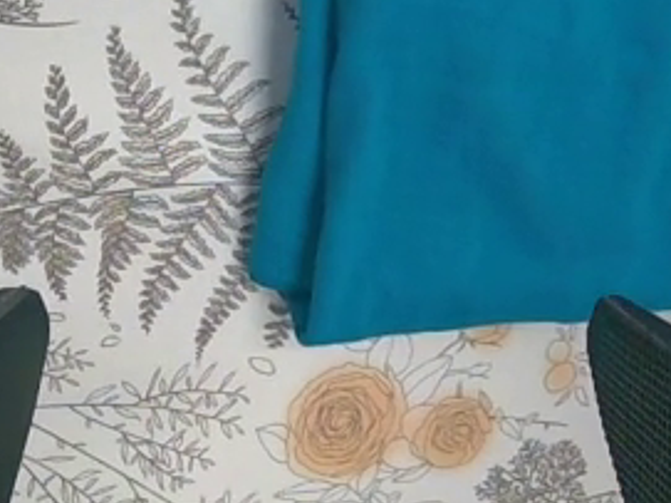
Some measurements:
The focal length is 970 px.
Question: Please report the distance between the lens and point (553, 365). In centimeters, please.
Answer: 33.2 centimeters.

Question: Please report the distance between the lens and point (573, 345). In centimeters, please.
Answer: 33.3 centimeters.

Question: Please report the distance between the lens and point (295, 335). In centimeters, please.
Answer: 29.0 centimeters.

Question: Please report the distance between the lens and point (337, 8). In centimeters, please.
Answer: 23.9 centimeters.

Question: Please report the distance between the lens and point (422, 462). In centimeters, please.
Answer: 32.3 centimeters.

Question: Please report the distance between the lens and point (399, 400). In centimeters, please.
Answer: 31.2 centimeters.

